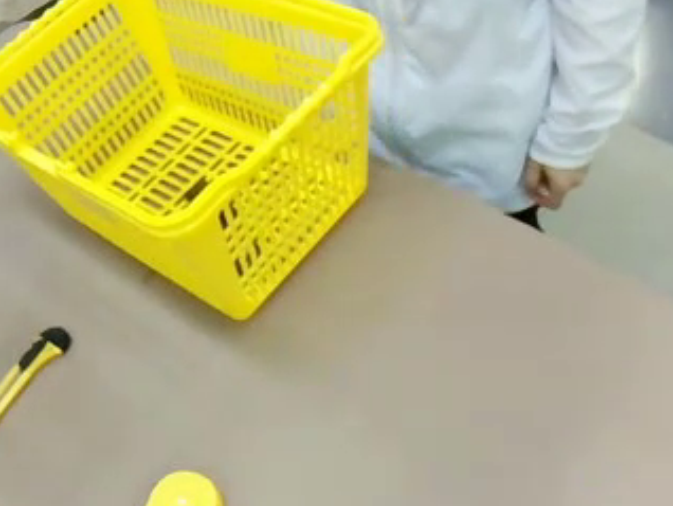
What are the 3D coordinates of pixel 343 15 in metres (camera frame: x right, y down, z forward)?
(0.010, -0.197, 0.621)

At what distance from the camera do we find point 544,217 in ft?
6.084

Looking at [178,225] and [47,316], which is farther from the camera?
[47,316]

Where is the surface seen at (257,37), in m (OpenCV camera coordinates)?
(-0.071, -0.206, 0.711)

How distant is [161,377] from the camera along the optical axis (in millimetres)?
665

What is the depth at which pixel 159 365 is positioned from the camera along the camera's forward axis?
67.3 centimetres

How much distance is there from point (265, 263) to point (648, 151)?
1.573m

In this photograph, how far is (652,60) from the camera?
2122 millimetres

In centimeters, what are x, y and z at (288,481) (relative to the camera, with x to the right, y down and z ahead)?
(-3.5, 17.9, 58.5)

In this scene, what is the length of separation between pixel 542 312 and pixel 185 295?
0.327m

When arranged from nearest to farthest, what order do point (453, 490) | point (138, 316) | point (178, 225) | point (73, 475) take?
point (178, 225)
point (453, 490)
point (73, 475)
point (138, 316)

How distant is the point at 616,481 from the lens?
1.766ft

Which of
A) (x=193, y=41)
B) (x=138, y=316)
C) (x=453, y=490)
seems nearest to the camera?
(x=453, y=490)

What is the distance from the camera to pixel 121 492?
0.600m

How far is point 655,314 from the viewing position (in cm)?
61.7

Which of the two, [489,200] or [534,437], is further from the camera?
[489,200]

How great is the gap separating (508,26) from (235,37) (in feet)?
0.854

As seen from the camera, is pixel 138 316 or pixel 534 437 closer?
pixel 534 437

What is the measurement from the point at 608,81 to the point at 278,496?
485mm

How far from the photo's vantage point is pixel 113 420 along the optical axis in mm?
647

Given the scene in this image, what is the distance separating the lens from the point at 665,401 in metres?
0.569

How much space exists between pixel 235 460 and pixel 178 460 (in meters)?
0.050

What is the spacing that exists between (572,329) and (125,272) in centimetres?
42.9
